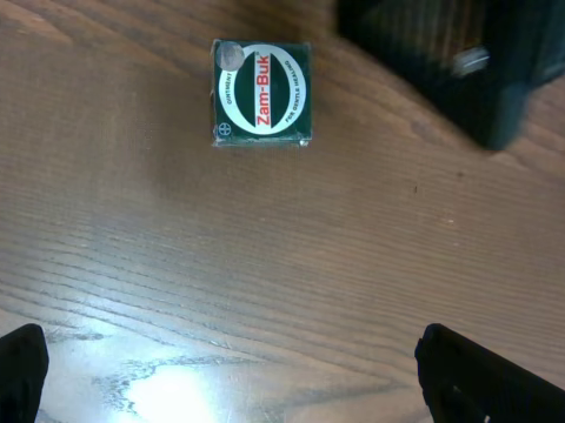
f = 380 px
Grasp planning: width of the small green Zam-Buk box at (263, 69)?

~63 mm

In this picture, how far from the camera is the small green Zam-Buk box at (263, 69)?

~239 mm

